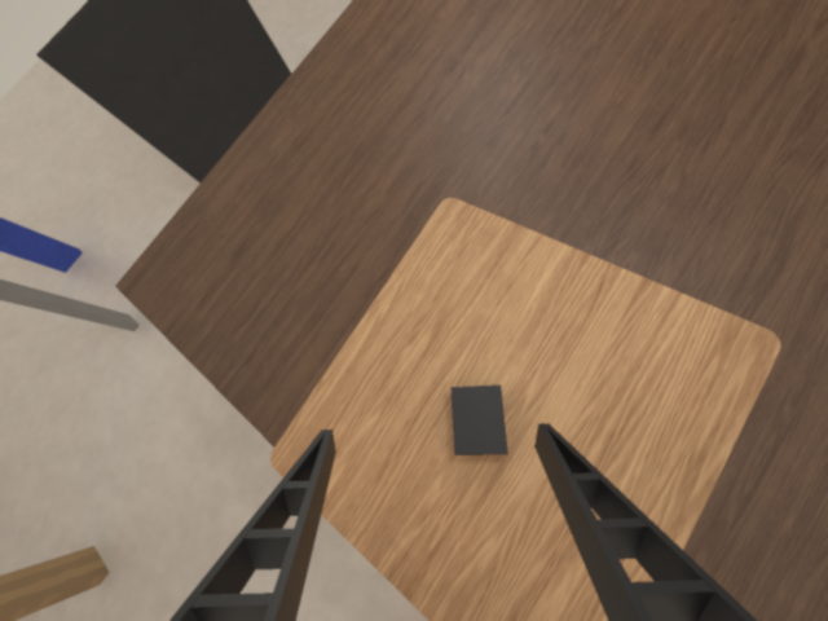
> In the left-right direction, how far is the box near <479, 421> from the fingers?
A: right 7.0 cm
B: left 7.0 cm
A
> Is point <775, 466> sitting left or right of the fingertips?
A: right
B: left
A
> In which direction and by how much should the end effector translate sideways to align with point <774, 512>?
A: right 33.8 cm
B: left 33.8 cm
A
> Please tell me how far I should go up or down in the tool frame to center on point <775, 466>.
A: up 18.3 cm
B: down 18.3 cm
B
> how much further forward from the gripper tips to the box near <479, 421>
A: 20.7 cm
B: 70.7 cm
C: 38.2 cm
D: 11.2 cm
A
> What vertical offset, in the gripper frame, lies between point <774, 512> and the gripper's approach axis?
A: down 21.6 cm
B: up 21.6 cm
A
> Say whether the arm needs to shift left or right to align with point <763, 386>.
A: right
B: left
A
